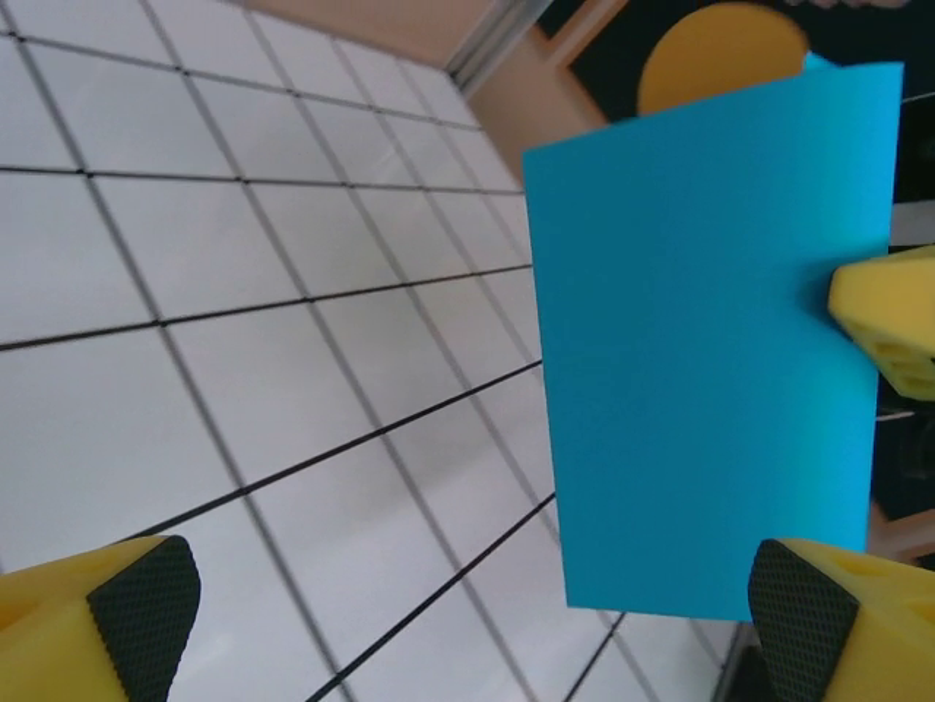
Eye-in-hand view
Measured side to side, is the paper larger than 6.1 cm?

yep

how long the paper is (cm)?

In real life, the paper is about 19.0 cm long.

